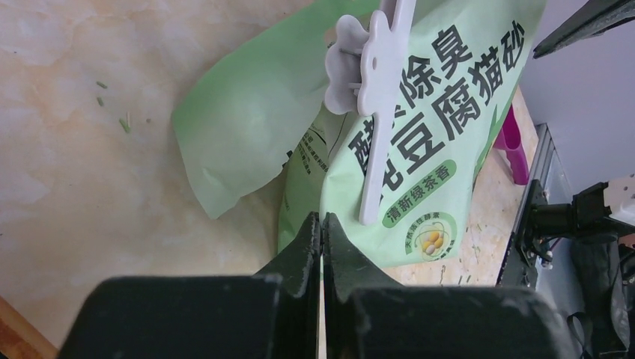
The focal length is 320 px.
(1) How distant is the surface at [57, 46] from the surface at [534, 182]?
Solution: ~30.2 inches
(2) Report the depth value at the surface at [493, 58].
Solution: ~7.6 inches
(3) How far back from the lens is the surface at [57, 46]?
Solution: ~7.1 inches
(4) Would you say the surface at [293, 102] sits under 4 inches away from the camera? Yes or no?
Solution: No
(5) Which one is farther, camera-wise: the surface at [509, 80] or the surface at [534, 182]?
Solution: The surface at [534, 182]
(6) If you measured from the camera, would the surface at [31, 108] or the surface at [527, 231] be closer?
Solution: The surface at [31, 108]
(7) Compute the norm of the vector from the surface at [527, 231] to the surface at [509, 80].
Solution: ~19.4 inches
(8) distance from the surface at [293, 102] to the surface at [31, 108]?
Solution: ~5.5 inches
